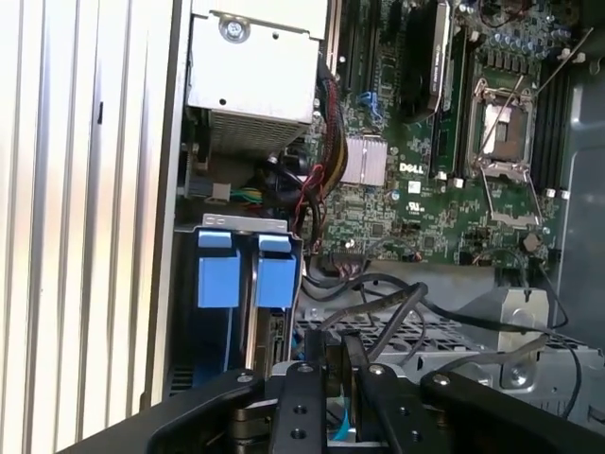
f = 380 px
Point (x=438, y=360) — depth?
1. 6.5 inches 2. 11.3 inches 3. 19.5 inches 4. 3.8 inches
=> 2.
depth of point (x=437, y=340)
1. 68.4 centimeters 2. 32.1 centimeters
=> 2.
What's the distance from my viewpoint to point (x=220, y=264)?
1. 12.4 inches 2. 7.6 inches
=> 2.
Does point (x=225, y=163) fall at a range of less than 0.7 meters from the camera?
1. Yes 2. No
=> 1.
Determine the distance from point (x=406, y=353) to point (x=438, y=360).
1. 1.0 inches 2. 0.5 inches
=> 1.
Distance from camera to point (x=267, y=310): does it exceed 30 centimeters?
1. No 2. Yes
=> 1.
